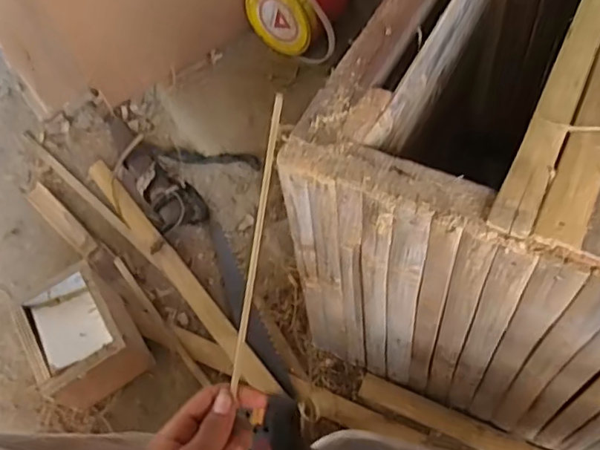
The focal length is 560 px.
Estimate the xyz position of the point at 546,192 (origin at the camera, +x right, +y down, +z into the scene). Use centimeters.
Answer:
(18.1, -2.4, 41.4)

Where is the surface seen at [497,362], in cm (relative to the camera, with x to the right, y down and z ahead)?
(20.2, 14.0, 57.5)

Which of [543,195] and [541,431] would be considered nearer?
[543,195]

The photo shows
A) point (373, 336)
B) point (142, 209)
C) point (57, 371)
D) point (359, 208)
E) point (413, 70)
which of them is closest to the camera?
point (359, 208)

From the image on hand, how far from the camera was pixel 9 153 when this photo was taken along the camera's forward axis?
42.40 inches

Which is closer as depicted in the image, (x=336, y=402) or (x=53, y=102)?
(x=336, y=402)

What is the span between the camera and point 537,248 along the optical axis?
40.2cm

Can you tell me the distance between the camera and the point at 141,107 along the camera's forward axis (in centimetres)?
110.6

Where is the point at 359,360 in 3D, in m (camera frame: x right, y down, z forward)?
(0.080, 0.184, 0.764)

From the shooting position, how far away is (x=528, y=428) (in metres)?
0.671

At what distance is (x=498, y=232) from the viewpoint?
16.08 inches

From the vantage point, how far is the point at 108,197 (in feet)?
3.276

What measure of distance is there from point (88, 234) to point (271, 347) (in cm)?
39.4

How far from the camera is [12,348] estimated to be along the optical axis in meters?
0.874

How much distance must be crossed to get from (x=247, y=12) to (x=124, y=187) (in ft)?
1.377

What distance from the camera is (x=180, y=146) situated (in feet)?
3.425

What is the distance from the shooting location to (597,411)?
1.815 feet

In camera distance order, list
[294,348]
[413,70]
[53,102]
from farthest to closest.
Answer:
[53,102]
[294,348]
[413,70]

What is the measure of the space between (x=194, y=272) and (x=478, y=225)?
0.579 m

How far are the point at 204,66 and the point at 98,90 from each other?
0.211m

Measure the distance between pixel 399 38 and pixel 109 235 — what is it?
621mm

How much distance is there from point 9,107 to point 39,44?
19.7 cm
